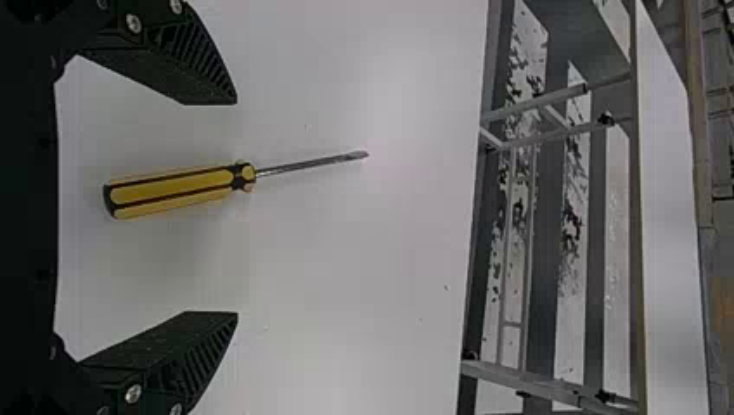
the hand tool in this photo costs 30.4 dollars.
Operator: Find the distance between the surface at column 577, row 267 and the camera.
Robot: 2.38 metres
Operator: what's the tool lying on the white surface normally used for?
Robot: it's used for turning screws to tighten or loosen them.
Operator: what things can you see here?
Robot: a screwdriver, black gripper fingers, a white surface, a metal frame
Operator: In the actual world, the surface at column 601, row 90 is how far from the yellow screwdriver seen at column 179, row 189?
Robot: 3.58 metres
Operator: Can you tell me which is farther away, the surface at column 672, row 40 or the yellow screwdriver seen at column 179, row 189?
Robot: the surface at column 672, row 40
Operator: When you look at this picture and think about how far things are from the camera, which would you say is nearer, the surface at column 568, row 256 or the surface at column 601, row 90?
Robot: the surface at column 568, row 256
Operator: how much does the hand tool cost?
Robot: 30.4 dollars
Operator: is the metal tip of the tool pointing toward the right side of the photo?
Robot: yes, it points right
